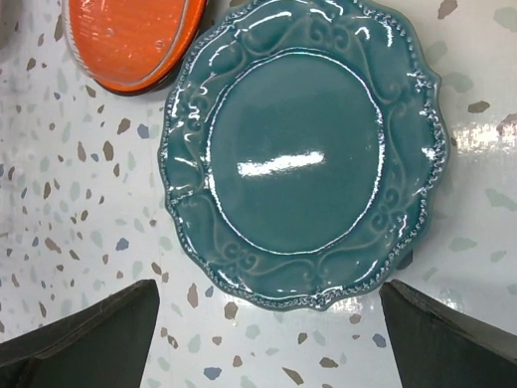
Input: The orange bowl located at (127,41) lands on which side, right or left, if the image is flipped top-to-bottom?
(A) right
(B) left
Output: (B)
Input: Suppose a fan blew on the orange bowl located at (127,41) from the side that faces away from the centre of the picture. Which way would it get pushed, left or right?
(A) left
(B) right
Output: (B)
